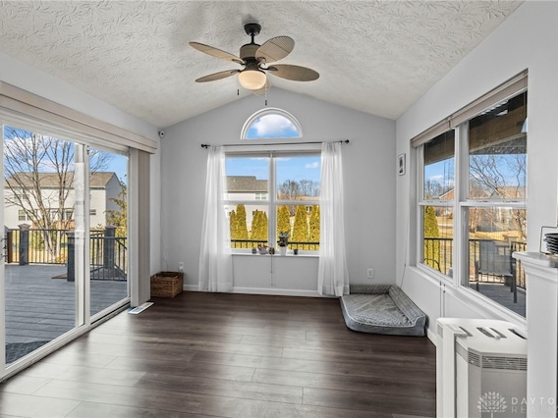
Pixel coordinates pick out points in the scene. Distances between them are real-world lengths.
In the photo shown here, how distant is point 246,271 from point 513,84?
149 inches

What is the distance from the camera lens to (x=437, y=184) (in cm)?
333

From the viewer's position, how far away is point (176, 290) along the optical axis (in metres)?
4.51

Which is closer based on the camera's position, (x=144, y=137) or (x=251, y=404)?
(x=251, y=404)

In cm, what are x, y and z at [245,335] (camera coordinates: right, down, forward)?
(-35, 130, 317)

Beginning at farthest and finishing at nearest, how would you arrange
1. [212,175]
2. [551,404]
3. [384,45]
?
[212,175] → [384,45] → [551,404]

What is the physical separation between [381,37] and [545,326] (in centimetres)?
224

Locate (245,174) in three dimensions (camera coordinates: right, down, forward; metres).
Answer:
(-0.53, -0.54, 4.78)

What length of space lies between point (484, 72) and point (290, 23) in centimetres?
157

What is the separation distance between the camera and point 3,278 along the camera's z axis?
2.33 metres

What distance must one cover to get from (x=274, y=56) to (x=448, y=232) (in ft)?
7.57

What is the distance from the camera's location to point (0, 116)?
227 cm

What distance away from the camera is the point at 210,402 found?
2.08 m

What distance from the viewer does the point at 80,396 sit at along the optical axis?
2115 mm

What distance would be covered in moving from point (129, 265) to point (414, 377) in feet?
11.6

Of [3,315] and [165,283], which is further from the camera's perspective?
[165,283]

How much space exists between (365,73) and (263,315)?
2972mm

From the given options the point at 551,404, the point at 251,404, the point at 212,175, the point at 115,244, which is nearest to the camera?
the point at 551,404

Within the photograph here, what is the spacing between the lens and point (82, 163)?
319cm

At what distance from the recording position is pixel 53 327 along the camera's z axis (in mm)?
2855

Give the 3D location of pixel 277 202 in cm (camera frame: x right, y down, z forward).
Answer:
(-3, -10, 470)

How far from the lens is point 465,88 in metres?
2.48

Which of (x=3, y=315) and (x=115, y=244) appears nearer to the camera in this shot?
(x=3, y=315)
